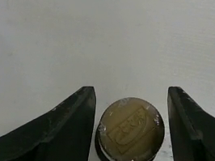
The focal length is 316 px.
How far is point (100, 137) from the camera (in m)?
0.129
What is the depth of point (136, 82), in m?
0.294
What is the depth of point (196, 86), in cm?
29.8
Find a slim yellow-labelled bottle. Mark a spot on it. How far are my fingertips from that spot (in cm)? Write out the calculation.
Where the fingertips would meet: pixel (130, 94), depth ≈ 14.9 cm
Slim yellow-labelled bottle: pixel (130, 133), depth ≈ 12.8 cm
Ahead = object depth − fingertip depth = 12.8 − 14.9 = -2.1 cm
Right of the fingertips ≈ 0.1 cm
Down from the fingertips ≈ 1.4 cm
Distance = √(ahead² + right² + down²) = √((-2.1)² + 0.1² + 1.4²) = 2.5 cm
